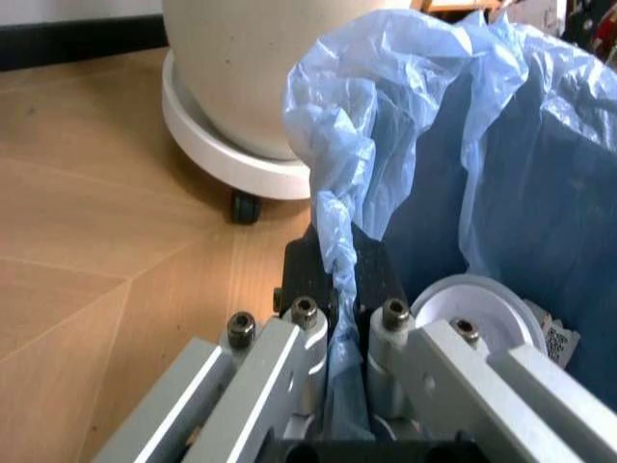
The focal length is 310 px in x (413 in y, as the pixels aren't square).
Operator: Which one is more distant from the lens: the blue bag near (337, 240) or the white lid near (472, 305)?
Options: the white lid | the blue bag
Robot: the white lid
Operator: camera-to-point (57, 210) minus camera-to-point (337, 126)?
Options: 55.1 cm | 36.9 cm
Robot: 36.9 cm
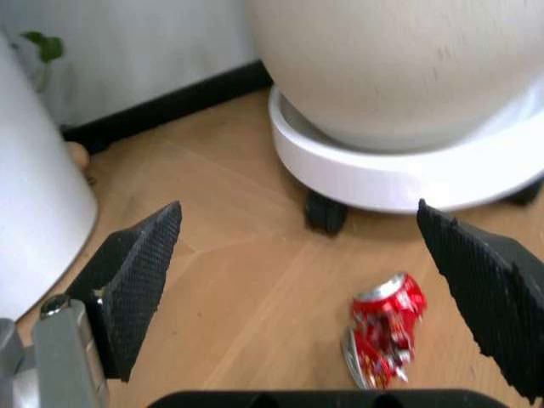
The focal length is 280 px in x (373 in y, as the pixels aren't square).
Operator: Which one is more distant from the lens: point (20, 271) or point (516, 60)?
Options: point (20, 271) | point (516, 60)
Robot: point (20, 271)
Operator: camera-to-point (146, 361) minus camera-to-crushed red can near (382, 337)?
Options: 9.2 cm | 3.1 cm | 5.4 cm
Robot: 9.2 cm
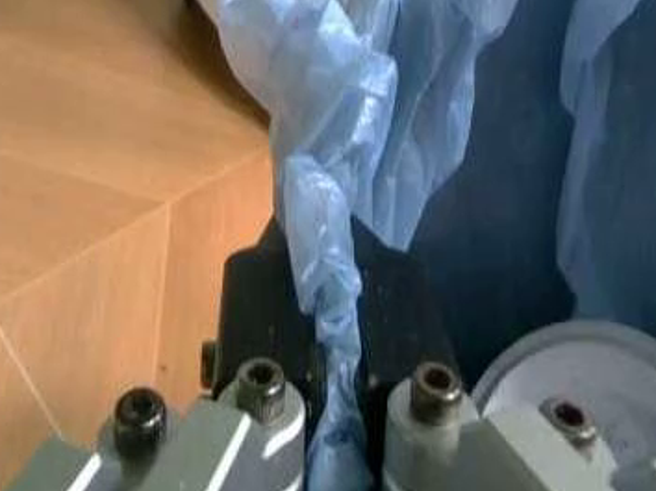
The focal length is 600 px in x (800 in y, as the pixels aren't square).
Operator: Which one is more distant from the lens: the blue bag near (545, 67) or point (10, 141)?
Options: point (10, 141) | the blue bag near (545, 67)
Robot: point (10, 141)
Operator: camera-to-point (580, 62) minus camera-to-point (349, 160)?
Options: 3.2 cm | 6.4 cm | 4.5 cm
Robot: 6.4 cm
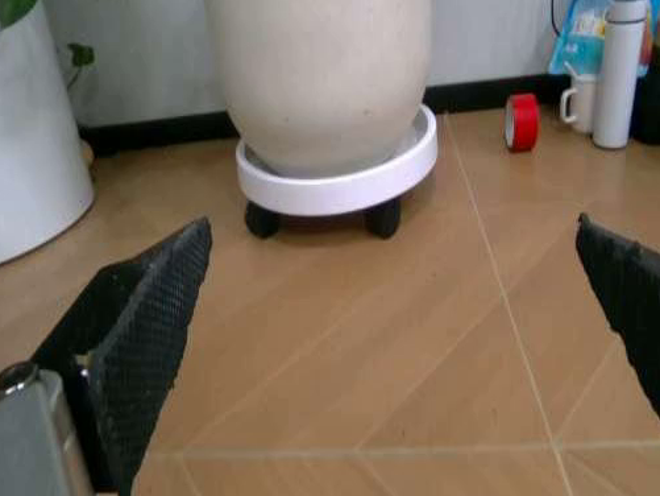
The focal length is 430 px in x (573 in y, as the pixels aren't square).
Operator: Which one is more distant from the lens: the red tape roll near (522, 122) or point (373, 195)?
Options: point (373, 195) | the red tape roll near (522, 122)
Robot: the red tape roll near (522, 122)
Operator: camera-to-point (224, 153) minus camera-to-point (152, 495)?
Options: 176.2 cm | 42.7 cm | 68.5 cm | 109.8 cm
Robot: 68.5 cm
